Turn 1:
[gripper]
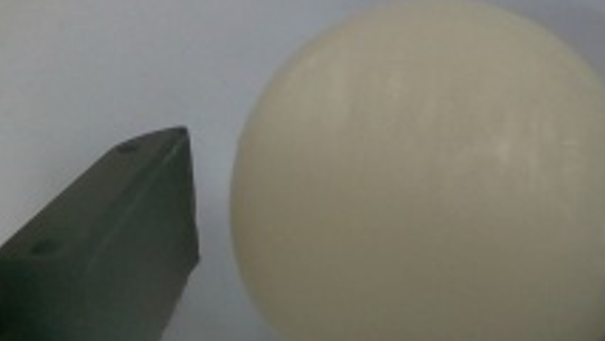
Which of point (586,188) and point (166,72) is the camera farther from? point (166,72)
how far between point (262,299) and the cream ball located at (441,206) 1.3 in
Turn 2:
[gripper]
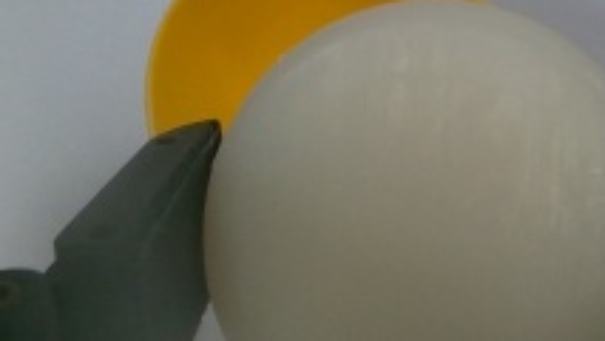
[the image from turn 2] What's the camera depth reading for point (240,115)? 3.4 in
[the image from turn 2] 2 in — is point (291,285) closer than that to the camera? no
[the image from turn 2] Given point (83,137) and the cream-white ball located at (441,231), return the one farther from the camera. point (83,137)
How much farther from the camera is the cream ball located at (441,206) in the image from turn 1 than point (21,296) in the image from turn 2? 0.8 in
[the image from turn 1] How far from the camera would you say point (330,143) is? 3.7 in
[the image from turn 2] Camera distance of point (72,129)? 7.7 in
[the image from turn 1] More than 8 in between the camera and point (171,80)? no
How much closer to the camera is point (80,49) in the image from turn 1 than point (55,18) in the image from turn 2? 1.9 in
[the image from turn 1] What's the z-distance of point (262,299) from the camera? 3.9 in
